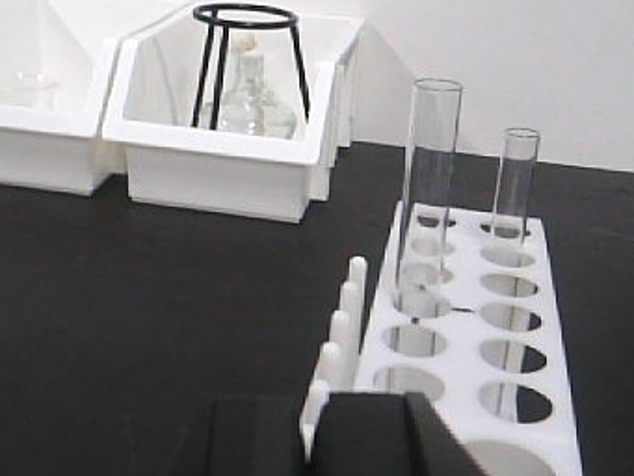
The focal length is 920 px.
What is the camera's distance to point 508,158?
15.14 inches

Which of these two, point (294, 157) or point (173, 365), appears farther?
point (294, 157)

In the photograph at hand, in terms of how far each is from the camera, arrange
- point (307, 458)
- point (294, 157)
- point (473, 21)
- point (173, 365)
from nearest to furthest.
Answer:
point (307, 458) < point (173, 365) < point (294, 157) < point (473, 21)

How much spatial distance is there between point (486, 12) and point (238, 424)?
0.736 metres

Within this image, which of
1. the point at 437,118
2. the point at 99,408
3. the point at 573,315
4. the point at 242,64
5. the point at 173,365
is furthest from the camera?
the point at 242,64

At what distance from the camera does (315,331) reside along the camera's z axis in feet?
1.703

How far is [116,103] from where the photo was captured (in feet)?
2.104

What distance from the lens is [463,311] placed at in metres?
0.349

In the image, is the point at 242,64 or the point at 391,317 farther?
the point at 242,64

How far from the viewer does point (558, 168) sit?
819mm

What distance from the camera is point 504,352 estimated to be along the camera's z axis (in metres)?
0.335

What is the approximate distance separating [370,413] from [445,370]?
0.203 metres

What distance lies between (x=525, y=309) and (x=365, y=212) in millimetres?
340

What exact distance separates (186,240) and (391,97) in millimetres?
294

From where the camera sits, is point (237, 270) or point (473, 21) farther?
point (473, 21)

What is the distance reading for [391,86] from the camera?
0.829 meters

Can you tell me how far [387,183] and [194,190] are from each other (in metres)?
0.171

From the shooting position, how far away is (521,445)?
10.85 inches

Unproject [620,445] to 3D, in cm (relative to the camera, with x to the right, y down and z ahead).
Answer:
(14.4, 9.9, 44.6)

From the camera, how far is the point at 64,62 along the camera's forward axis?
848 millimetres

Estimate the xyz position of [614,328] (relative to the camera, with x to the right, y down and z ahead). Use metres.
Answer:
(0.177, 0.054, 0.554)

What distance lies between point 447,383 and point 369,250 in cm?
32.5

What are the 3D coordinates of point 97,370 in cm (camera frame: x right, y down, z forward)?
(-11.1, 6.8, 46.8)
